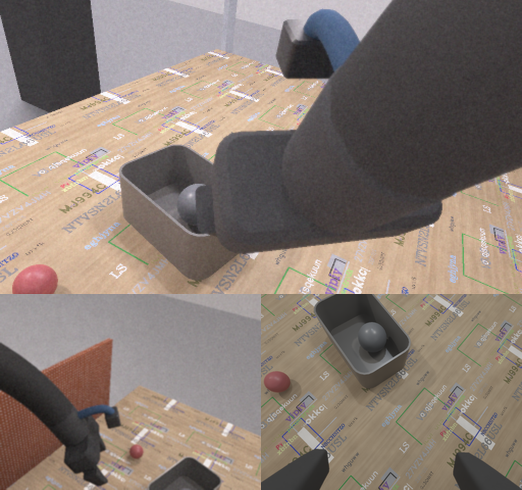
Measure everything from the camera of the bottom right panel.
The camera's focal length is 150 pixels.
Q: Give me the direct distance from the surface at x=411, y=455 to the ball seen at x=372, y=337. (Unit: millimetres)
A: 227 mm
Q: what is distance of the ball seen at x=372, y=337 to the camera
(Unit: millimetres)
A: 277 mm
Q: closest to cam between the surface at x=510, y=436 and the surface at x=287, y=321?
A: The surface at x=510, y=436
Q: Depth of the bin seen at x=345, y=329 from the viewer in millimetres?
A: 339 mm
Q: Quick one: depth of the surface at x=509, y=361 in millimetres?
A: 337 mm
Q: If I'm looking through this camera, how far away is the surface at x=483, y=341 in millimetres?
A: 349 mm
